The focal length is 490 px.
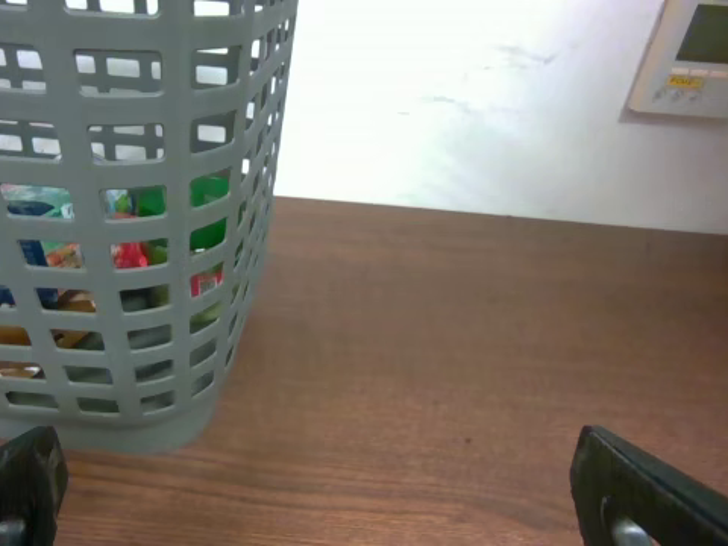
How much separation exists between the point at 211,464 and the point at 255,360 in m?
0.091

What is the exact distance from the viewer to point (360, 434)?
308 millimetres

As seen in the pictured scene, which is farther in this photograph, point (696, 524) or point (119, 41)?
point (119, 41)

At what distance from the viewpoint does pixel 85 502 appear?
24.3 cm

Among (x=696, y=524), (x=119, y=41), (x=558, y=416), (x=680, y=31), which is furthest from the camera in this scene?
(x=680, y=31)

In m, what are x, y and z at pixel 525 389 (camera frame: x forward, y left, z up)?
(0.365, -0.115, -0.084)

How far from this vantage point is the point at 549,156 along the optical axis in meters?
0.600

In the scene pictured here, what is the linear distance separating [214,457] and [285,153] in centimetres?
39.8

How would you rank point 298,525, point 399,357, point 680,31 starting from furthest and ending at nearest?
point 680,31 → point 399,357 → point 298,525

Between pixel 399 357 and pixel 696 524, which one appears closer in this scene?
pixel 696 524

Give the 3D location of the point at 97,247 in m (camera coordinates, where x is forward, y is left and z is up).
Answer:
(0.174, 0.099, 0.009)

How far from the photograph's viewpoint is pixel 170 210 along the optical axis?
178 millimetres

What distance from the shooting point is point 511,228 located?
1.990 ft

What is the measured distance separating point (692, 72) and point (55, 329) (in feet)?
2.092

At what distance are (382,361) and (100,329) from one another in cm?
21.5

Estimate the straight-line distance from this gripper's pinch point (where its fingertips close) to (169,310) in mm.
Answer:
137

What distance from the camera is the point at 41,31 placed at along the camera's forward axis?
0.131 m

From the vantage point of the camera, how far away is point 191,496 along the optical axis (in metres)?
0.255

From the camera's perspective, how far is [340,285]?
45.0 cm

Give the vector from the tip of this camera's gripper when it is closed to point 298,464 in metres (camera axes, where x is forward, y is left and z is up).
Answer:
(0.188, 0.030, -0.077)

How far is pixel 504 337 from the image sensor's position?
1.362ft

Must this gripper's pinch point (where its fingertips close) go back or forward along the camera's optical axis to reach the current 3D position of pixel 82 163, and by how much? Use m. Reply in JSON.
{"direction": "forward", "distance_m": 0.060}

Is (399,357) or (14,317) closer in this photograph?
(14,317)

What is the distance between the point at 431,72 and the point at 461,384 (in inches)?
13.84

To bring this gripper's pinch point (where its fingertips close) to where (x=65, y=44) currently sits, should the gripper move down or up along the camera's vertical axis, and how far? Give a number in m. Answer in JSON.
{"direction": "up", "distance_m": 0.101}

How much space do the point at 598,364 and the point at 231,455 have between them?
0.287m

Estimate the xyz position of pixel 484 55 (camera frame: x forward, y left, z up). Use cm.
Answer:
(53.7, -12.8, 23.3)
